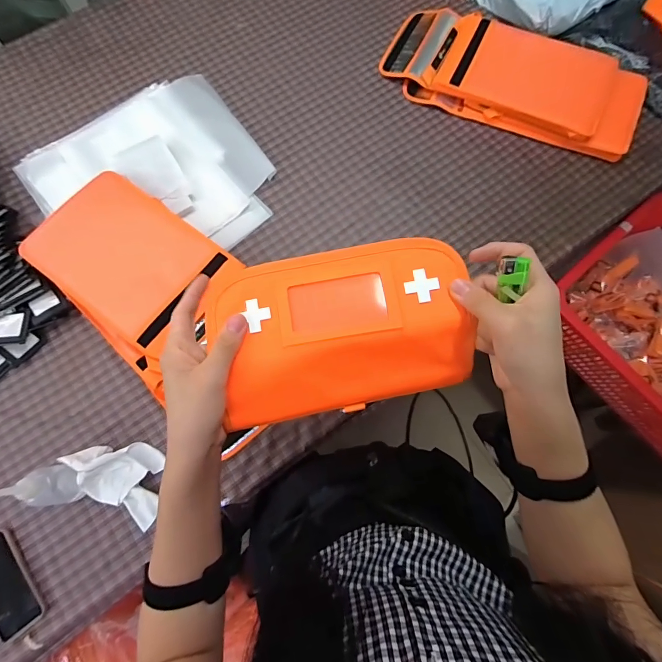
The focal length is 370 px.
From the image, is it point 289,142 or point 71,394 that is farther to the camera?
point 289,142

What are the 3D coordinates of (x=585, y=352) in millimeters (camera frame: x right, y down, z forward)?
(600, 51, 879)

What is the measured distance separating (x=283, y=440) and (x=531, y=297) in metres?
0.50

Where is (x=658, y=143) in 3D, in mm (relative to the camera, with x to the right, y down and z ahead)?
(730, -419, 833)

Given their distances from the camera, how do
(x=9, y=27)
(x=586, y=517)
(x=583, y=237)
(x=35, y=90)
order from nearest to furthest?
(x=586, y=517), (x=583, y=237), (x=35, y=90), (x=9, y=27)

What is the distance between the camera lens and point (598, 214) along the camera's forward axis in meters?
0.79

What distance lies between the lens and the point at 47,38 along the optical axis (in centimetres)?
91.1

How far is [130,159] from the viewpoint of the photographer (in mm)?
787

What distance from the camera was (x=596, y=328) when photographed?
3.156 feet

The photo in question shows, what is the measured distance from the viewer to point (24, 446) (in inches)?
26.53

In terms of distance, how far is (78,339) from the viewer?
2.402 feet

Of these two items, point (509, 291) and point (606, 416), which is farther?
point (606, 416)

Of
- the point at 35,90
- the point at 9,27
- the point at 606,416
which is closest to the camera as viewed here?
the point at 35,90

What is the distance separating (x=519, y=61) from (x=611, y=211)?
41.0 centimetres

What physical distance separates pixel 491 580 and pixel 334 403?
0.829ft

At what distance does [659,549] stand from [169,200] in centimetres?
165.8

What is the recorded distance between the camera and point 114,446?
679mm

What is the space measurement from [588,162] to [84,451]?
3.846 feet

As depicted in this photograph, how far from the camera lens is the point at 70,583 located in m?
0.62

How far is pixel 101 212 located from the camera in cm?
70.2

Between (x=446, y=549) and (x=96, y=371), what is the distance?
0.68 metres

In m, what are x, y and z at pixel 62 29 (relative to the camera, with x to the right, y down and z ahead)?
(-0.662, -0.744, 0.920)

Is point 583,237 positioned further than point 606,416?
No
